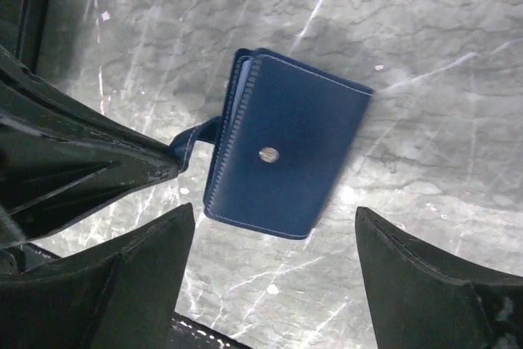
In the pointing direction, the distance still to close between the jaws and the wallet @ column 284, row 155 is 0.040 m.
